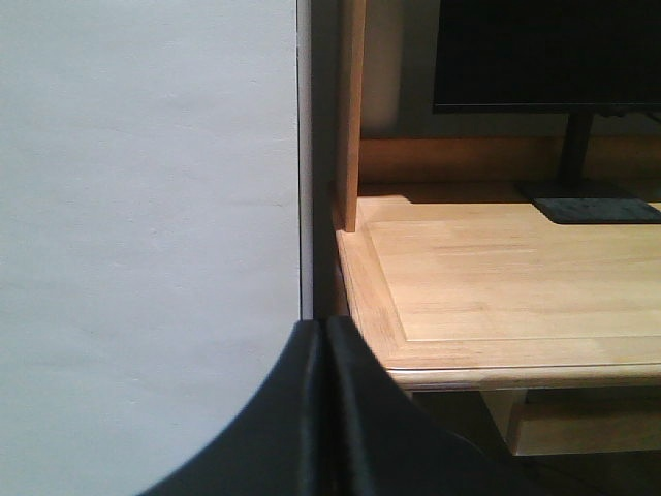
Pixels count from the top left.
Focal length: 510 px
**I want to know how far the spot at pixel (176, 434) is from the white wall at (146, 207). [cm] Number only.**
41

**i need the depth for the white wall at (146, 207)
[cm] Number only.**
71

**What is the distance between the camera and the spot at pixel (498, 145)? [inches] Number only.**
36

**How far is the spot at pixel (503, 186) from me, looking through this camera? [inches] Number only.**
36

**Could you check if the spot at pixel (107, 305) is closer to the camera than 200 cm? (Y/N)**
Y

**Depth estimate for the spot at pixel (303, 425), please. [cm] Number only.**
7

